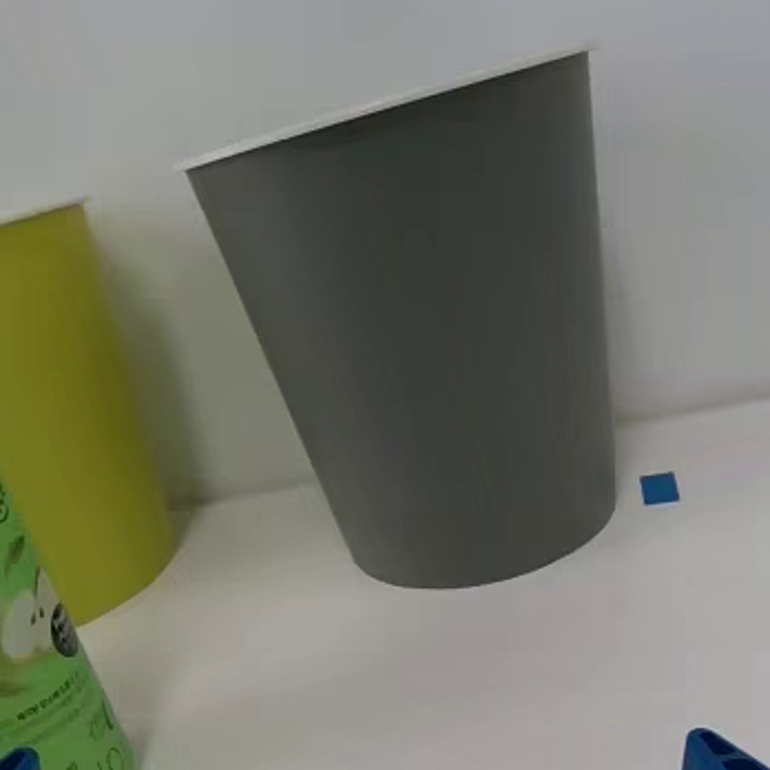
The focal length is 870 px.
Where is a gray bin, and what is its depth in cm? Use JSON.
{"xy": [434, 321], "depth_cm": 38.1}
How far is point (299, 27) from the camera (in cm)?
50.1
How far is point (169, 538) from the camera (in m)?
0.578
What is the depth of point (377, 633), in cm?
42.7
